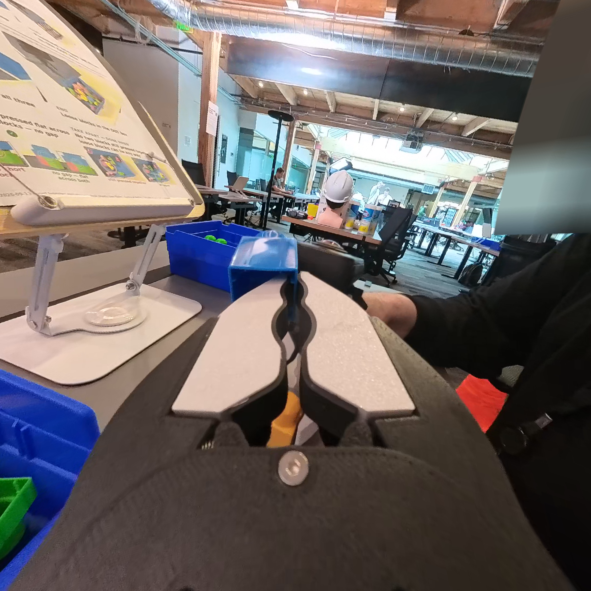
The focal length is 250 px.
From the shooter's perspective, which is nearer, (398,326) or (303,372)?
(303,372)

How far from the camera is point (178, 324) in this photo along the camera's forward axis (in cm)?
38.2

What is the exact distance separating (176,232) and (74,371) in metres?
0.308

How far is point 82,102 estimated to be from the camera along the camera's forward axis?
302 mm

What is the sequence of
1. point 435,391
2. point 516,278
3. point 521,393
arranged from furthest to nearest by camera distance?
point 516,278
point 521,393
point 435,391

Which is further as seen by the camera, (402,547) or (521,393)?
(521,393)

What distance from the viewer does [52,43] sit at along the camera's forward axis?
1.012 feet

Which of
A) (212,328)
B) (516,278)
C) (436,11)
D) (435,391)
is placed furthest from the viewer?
(436,11)

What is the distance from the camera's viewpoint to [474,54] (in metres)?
2.765

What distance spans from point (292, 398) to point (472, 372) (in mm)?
348

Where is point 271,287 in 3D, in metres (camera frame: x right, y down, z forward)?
(-0.011, -0.004, 0.112)

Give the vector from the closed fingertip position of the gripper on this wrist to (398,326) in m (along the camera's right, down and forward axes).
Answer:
(0.156, 0.057, 0.232)

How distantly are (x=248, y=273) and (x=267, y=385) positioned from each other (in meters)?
0.071

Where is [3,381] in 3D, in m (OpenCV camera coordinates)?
(-0.162, 0.048, 0.138)

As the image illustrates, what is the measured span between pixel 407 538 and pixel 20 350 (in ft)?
1.323

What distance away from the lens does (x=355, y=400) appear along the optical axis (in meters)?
0.065

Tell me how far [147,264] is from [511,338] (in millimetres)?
579

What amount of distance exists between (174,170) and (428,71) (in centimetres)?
451.8

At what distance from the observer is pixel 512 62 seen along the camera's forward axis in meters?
2.733

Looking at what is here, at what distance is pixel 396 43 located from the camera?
287.4cm

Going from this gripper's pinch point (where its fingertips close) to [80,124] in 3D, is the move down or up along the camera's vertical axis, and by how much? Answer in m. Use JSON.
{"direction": "up", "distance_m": 0.186}

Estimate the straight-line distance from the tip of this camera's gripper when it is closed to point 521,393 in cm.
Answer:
34.9

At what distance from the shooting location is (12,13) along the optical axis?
0.921 ft

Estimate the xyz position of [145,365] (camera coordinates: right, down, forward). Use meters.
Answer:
(-0.181, 0.085, 0.299)

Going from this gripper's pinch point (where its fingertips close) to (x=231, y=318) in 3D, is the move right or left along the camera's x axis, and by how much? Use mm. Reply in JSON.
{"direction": "left", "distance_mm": 24}

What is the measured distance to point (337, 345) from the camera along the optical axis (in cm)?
8.2
